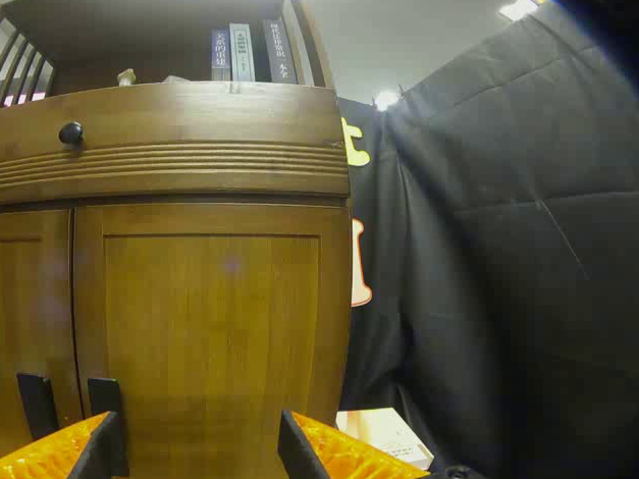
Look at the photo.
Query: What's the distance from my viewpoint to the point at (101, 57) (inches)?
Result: Roughly 23.3 inches
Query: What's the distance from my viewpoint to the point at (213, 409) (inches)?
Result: Roughly 10.8 inches
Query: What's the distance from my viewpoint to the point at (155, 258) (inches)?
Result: Roughly 10.7 inches
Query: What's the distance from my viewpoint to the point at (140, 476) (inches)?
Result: Roughly 9.5 inches
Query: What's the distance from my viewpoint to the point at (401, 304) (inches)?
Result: Roughly 46.8 inches
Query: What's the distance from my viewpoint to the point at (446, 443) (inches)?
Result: Roughly 33.9 inches
